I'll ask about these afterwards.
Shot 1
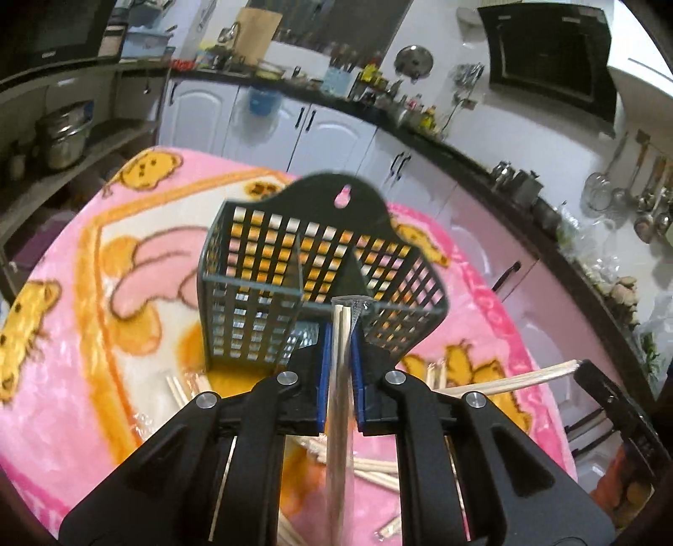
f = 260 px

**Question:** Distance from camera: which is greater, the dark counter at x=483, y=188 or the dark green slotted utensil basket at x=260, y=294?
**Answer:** The dark counter

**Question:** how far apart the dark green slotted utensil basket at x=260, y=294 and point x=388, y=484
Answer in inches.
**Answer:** 7.2 inches

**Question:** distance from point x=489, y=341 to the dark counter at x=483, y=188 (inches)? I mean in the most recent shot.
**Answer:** 18.1 inches

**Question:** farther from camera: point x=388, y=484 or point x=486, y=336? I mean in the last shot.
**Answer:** Point x=486, y=336

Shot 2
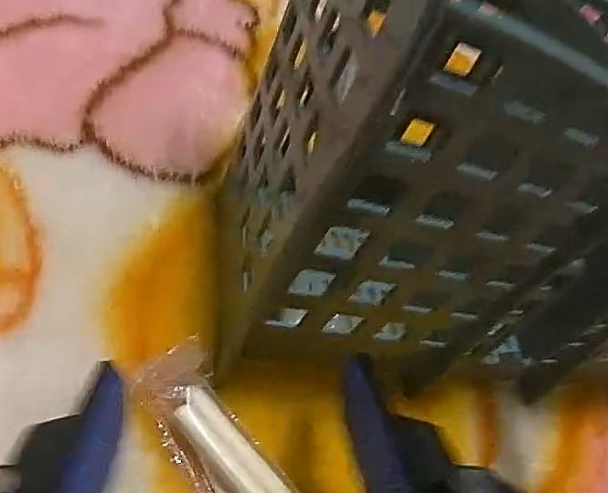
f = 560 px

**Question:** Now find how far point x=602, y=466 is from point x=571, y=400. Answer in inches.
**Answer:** 1.1 inches

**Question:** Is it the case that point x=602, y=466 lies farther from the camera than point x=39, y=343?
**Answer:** Yes

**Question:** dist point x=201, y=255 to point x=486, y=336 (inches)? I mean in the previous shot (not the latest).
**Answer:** 16.6 inches

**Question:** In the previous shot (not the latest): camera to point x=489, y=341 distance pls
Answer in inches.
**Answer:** 13.9 inches

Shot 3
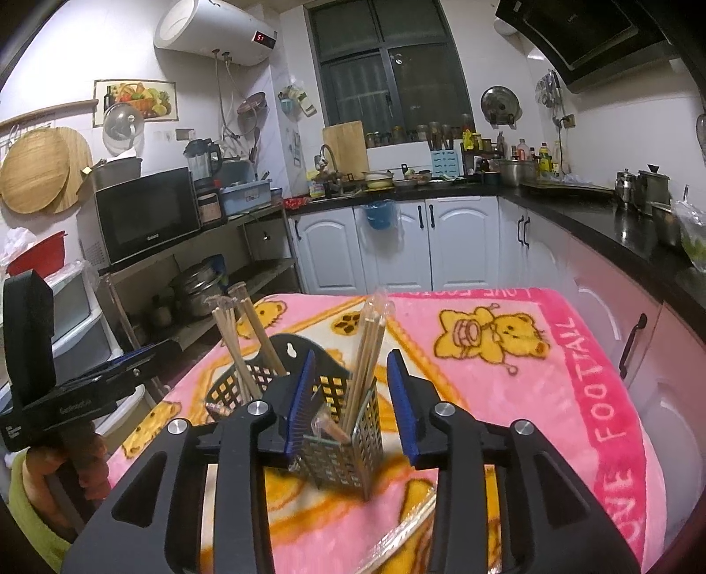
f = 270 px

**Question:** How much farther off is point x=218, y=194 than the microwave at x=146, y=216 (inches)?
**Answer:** 15.0 inches

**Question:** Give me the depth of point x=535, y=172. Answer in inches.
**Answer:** 44.5 inches

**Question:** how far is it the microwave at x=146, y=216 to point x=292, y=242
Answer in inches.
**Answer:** 40.7 inches

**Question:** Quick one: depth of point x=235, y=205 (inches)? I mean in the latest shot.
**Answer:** 50.8 inches

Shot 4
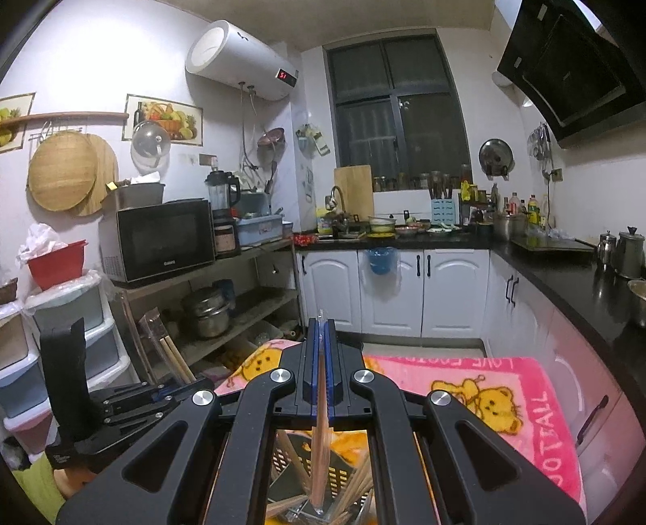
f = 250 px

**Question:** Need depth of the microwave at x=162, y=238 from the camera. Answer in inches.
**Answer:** 30.9 inches

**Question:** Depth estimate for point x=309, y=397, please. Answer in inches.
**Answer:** 2.9 inches

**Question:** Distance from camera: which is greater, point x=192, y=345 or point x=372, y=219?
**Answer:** Point x=372, y=219

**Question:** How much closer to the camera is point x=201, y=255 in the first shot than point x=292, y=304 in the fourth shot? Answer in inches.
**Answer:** 64.1 inches

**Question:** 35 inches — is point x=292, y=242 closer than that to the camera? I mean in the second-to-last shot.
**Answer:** No

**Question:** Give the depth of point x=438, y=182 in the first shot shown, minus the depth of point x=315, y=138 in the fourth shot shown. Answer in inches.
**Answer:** -45.3 inches

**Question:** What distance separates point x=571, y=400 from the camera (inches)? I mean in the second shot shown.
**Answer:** 7.4 inches

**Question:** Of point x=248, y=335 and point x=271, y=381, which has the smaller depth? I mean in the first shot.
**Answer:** Point x=271, y=381

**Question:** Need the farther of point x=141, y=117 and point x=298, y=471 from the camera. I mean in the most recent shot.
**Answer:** Point x=141, y=117

